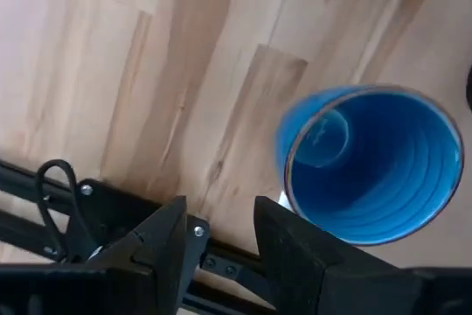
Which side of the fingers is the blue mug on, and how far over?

122 mm right

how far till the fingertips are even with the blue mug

115 mm

